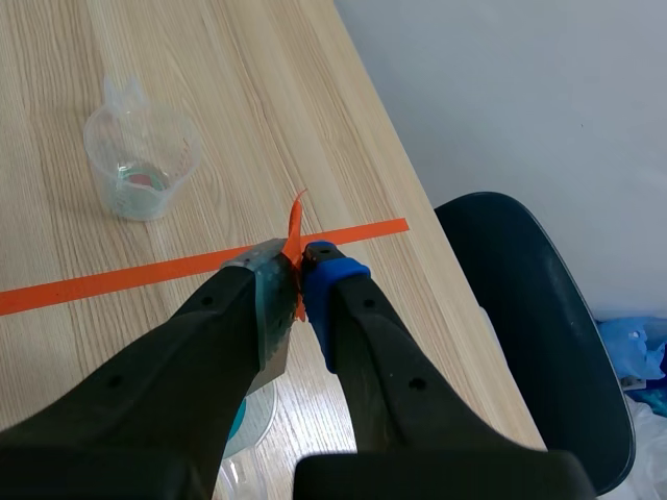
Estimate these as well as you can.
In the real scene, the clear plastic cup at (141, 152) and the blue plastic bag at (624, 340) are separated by 176.4 centimeters, point to point.
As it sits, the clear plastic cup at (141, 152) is 8.9 centimeters tall.
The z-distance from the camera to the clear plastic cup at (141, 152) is 43.7 centimeters.
